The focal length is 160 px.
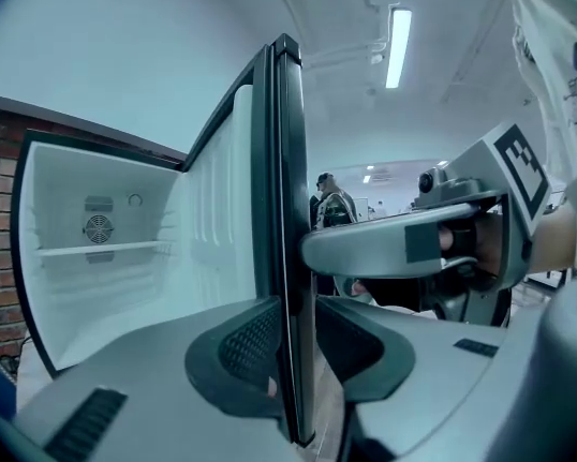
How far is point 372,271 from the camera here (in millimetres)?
83

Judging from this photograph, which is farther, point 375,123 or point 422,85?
point 375,123

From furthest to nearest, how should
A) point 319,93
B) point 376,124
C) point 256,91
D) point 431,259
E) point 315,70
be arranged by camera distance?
1. point 376,124
2. point 319,93
3. point 315,70
4. point 256,91
5. point 431,259

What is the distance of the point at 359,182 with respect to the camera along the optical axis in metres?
5.09

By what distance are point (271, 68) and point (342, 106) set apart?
3.13m

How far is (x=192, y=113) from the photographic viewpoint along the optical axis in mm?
701

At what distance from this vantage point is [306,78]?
1711 mm

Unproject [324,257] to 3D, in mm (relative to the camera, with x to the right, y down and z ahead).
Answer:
(21, 16, 95)

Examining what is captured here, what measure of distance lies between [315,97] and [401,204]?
4.14 m

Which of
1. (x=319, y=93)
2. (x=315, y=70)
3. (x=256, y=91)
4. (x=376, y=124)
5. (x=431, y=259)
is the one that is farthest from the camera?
(x=376, y=124)

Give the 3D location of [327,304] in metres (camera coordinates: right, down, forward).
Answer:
(0.025, 0.049, 0.100)

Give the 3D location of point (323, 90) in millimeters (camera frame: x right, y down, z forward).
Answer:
(523, -2155, 1929)

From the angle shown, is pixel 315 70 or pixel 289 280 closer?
pixel 289 280

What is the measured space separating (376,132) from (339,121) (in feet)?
2.42

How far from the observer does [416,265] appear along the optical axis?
0.07 metres

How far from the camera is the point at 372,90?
1755 mm

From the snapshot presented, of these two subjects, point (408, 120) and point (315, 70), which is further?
point (408, 120)

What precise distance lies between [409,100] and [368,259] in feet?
11.98

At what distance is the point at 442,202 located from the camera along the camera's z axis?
0.329 ft

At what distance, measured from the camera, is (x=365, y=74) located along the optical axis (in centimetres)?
145.8

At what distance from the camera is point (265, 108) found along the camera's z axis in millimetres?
103

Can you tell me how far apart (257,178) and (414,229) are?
0.10 meters

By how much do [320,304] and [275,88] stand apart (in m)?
0.17
